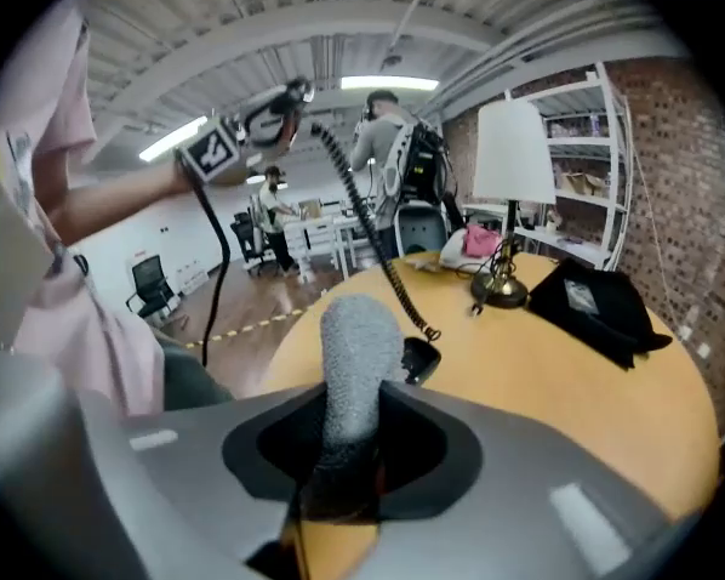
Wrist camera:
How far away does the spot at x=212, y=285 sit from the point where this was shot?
Roughly 115.6 inches.
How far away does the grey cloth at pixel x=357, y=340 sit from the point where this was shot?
Roughly 4.0 inches.
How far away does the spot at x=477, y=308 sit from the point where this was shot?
Roughly 12.1 inches.
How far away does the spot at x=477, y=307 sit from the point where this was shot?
Roughly 12.2 inches.
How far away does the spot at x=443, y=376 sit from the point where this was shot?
Roughly 8.7 inches.
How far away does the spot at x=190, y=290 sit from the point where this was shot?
Roughly 106.9 inches.
